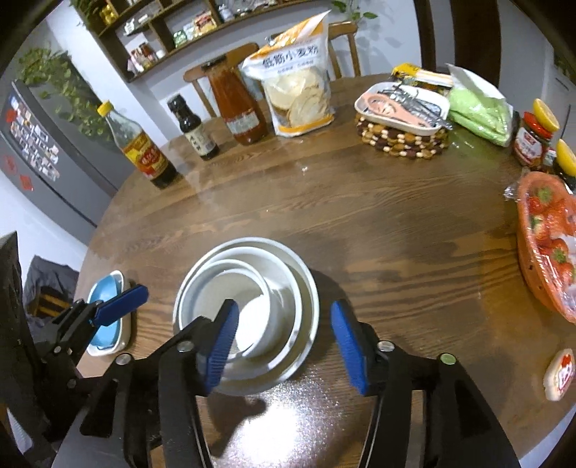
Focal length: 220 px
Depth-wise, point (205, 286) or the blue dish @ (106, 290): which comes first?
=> point (205, 286)
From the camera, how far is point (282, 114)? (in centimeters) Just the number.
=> 32.7
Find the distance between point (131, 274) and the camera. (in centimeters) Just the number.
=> 33.5
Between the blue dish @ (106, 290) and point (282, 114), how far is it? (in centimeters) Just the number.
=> 45.3
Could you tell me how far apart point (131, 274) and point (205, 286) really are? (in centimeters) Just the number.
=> 25.6
